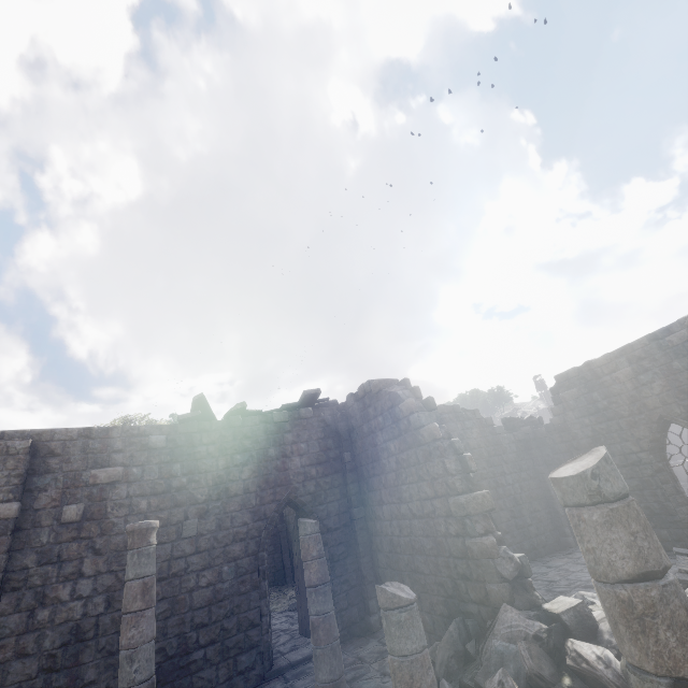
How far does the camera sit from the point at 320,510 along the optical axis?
441 inches

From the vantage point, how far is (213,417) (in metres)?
11.8

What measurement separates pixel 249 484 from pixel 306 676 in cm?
484

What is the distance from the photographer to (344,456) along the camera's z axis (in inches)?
475

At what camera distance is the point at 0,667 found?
7.18m

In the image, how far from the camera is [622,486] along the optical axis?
2.66 metres

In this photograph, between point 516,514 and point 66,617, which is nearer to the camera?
point 66,617

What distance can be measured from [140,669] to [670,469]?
1614 cm

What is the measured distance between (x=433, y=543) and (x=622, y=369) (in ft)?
34.2

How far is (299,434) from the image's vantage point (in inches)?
478

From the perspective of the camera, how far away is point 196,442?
10711 millimetres

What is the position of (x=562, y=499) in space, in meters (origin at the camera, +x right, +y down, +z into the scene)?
(1.82, 1.29, 2.86)

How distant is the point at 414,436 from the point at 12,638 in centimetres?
994

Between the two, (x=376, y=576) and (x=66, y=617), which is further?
(x=376, y=576)

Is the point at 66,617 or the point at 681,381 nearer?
the point at 66,617

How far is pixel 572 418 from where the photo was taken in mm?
14750

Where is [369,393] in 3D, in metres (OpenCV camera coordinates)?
(0.82, 1.63, 11.22)

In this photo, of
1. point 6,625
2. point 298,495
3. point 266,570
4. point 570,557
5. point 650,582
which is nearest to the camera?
point 650,582

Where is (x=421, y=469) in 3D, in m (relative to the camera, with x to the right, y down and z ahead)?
(1.97, 3.17, 8.71)

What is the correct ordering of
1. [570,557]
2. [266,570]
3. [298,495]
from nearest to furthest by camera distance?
[266,570], [298,495], [570,557]

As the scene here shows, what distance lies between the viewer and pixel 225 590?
365 inches

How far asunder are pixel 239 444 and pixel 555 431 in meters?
13.6

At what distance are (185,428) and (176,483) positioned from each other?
1.59 m
